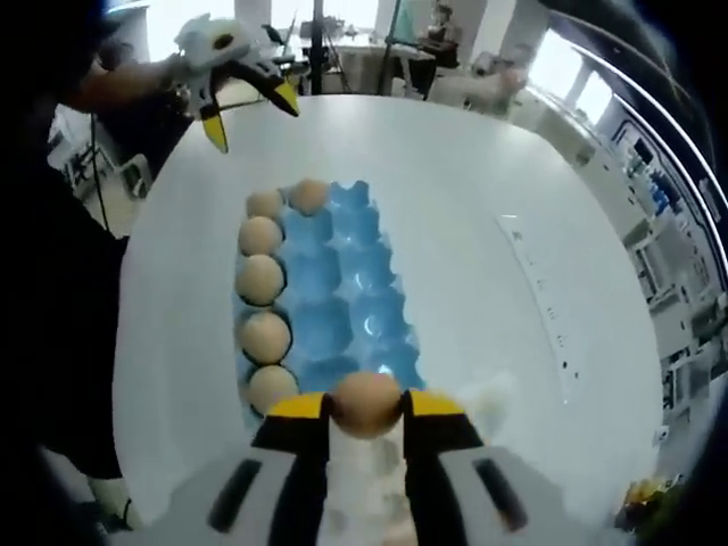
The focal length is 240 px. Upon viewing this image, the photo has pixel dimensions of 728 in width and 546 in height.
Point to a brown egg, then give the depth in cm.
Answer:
[364,402], 9.7 cm

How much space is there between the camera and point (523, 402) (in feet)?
0.638

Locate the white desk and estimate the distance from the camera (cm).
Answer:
[456,206], 31.1 cm

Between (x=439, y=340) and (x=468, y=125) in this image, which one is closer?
(x=439, y=340)

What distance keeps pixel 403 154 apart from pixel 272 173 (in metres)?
0.211

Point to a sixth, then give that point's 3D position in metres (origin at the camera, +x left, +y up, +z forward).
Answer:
[309, 195], at (0.057, 0.086, 0.226)

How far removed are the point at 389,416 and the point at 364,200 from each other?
22.1cm

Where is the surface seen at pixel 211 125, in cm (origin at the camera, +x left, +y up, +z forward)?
(16.3, 16.2, 17.1)

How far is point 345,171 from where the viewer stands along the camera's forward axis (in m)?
0.314

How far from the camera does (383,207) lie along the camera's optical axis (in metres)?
0.288

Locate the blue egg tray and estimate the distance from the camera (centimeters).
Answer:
[341, 297], 18.7 centimeters

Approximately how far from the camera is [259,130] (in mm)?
358

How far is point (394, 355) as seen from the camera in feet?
0.607

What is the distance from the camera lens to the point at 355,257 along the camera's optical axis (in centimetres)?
21.8

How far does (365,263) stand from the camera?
222 mm

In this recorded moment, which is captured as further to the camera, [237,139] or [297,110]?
[237,139]

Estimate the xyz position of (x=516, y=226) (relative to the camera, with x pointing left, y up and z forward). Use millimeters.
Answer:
(-235, 84, 315)

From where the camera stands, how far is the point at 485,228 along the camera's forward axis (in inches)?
11.80

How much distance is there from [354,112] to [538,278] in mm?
470

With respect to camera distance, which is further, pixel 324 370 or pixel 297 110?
pixel 297 110

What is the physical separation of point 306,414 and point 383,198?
10.68 inches
